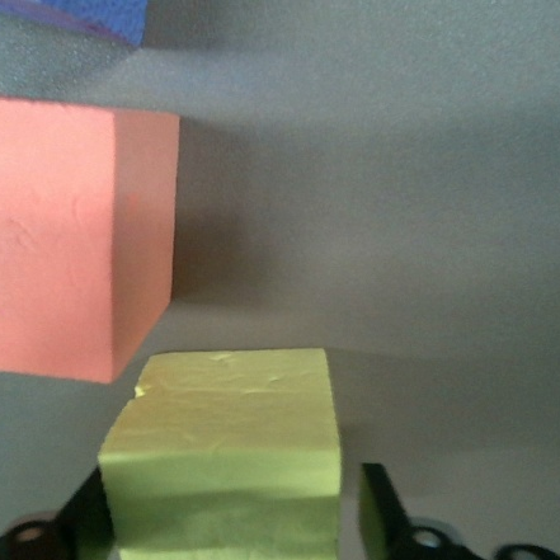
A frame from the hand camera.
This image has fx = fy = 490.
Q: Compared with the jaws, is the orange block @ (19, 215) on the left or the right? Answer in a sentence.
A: To bring the tool in line with the orange block @ (19, 215), nudge it left.
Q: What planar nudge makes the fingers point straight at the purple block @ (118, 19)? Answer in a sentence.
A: The gripper is lined up with the purple block @ (118, 19) once it moves 2.8 centimetres to the left and 13.8 centimetres up.
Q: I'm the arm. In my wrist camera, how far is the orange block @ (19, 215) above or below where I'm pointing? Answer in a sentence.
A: In the gripper's own frame, the orange block @ (19, 215)'s up/down displacement from the approach line is 8.7 centimetres up.
